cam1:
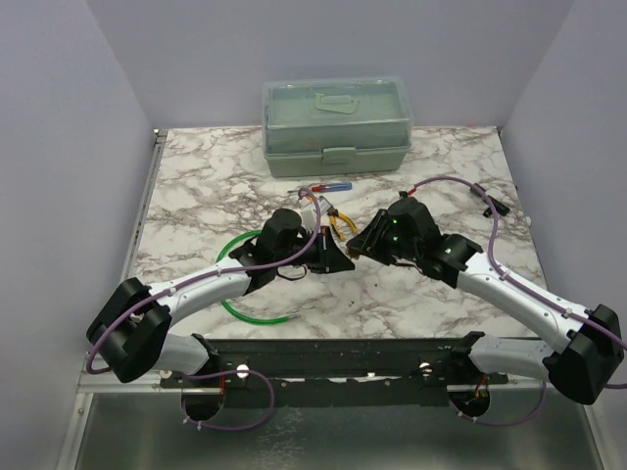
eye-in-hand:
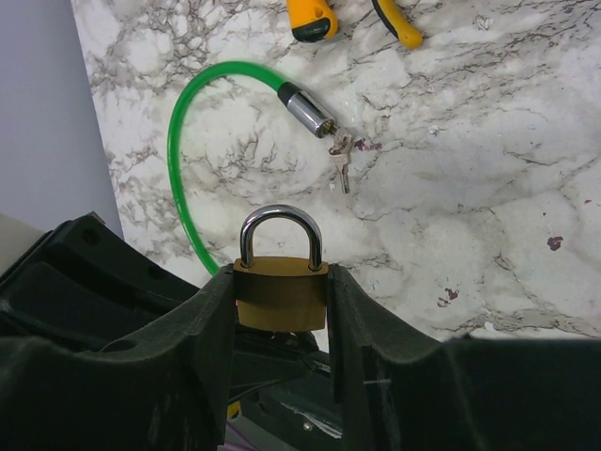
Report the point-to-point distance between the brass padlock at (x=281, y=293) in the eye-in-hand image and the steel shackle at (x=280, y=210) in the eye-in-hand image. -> approximately 3.3 cm
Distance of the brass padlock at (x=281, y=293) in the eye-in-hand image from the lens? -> approximately 13.9 cm
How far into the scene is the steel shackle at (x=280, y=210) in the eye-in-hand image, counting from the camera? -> approximately 12.7 cm
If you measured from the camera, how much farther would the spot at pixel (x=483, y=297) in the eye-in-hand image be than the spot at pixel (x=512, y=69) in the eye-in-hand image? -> approximately 4.5 cm
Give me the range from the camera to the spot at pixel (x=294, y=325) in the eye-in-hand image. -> approximately 14.5 cm
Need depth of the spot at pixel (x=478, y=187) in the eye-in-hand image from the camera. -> approximately 24.5 cm
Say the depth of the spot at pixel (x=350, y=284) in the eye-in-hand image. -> approximately 12.2 cm
